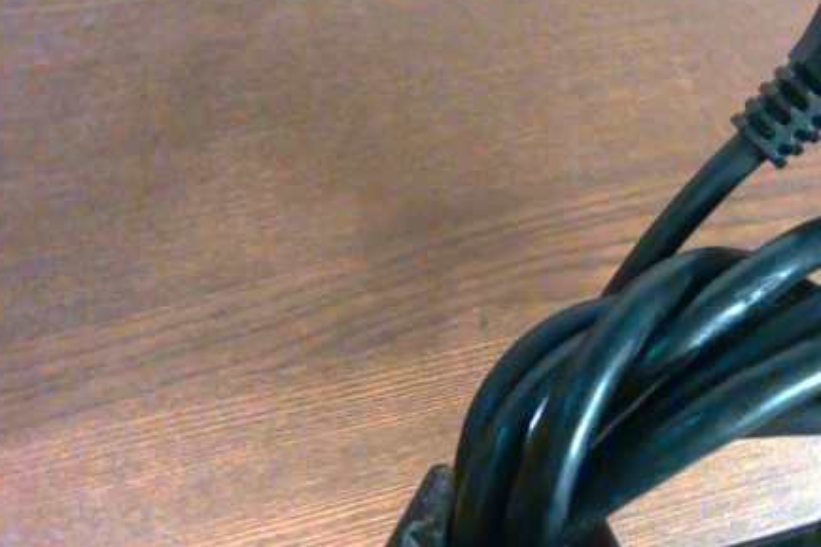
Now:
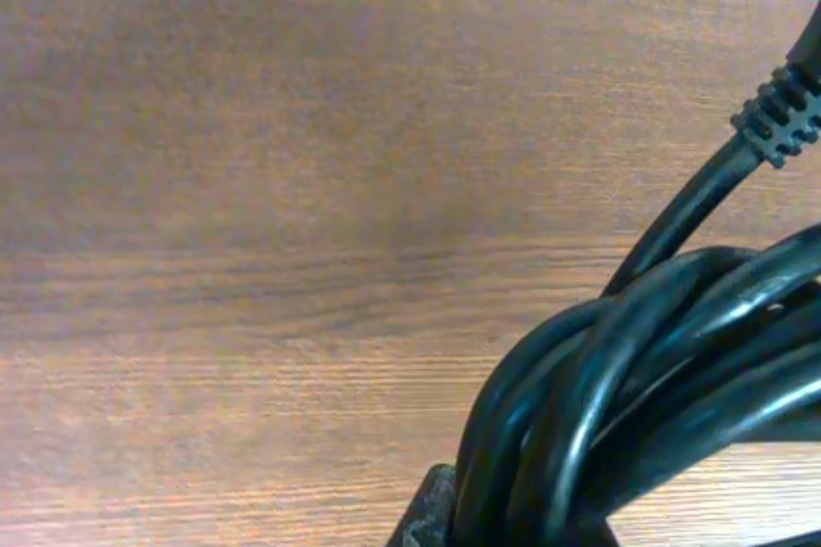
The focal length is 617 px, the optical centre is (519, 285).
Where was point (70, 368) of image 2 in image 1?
[83, 441]
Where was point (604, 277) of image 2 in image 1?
[581, 239]
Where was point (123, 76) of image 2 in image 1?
[72, 153]
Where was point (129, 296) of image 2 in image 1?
[123, 361]
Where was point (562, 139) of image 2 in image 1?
[511, 112]
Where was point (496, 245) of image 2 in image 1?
[466, 232]
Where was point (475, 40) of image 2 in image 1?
[403, 35]
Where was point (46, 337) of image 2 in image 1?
[54, 418]
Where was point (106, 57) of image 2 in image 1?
[52, 138]
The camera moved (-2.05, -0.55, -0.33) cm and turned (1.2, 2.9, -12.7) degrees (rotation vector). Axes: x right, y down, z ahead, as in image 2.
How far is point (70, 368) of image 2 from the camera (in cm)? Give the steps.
In image 1: (83, 441)
Lens distortion: small
Corrected for the turn = (83, 441) rotated by (-1.2, -2.9, 12.7) degrees = (6, 353)
Parallax in x = 6 - 70 = -64 px
Pixels from centre = 6 - 519 = -513 px
Depth = (focal length * move right - pixels from centre * move ahead) / parallax = (617 * (-2.05) - (-513) * (-0.33)) / (-64) = (-1264.85 - 169.29) / (-64) = -1434.14 / (-64) = 22.4 cm
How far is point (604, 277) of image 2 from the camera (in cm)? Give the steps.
In image 1: (581, 239)
Lens distortion: small
Corrected for the turn = (581, 239) rotated by (-1.2, -2.9, 12.7) degrees = (557, 263)
Parallax in x = 557 - 604 = -47 px
Pixels from centre = 557 - 519 = 38 px
Depth = (focal length * move right - pixels from centre * move ahead) / parallax = (617 * (-2.05) - 38 * (-0.33)) / (-47) = (-1264.85 - (-12.54)) / (-47) = -1252.31 / (-47) = 26.6 cm
